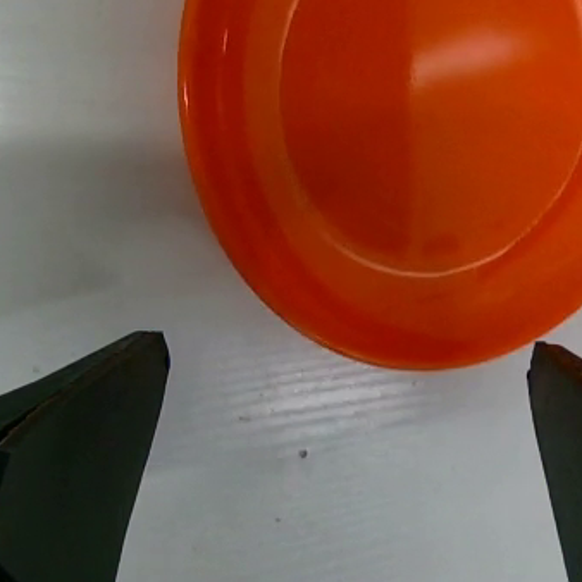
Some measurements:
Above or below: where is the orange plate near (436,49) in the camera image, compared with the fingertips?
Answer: above
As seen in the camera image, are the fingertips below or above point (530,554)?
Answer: above
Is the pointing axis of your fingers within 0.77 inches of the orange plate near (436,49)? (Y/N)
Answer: N
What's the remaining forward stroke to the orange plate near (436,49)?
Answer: 7.9 centimeters
